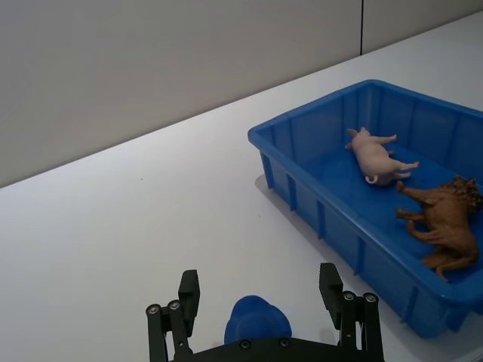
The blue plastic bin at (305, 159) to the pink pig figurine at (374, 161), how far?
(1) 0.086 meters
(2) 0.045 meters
(1)

